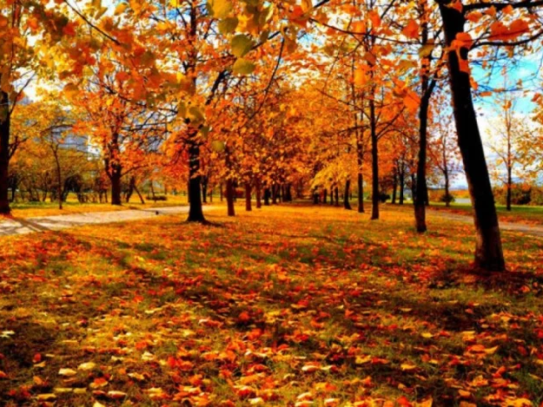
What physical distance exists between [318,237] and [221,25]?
1045 centimetres

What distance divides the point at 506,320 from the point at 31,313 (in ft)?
18.7

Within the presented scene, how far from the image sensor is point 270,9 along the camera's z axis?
2.23 m

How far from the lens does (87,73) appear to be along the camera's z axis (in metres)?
3.84

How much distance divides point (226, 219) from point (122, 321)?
14.8m

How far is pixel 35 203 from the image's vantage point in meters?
35.4

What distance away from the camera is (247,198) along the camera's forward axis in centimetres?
2813

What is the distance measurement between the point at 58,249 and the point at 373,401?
27.1ft

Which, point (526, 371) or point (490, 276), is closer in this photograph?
point (526, 371)

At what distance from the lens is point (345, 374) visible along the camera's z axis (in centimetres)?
343

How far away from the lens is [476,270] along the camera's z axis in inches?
265

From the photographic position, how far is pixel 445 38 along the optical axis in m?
7.02

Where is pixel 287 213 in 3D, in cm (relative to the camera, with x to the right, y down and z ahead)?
(100, 67, 2511)

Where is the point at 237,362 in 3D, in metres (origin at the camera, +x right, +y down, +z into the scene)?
(-0.31, 1.47, 3.63)

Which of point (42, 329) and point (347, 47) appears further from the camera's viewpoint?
point (42, 329)

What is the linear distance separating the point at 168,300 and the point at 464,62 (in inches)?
182

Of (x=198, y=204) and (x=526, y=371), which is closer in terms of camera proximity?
(x=526, y=371)

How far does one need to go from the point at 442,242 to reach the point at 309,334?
7.83 metres

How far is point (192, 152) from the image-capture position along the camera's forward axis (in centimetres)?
1566

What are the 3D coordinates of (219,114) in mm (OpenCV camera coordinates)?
(-764, -1300, 5756)

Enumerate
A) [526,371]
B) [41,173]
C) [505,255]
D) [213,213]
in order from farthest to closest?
[41,173] → [213,213] → [505,255] → [526,371]

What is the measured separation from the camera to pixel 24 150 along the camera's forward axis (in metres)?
30.8

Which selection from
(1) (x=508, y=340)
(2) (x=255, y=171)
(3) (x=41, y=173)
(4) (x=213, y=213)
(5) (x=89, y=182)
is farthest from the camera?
(5) (x=89, y=182)
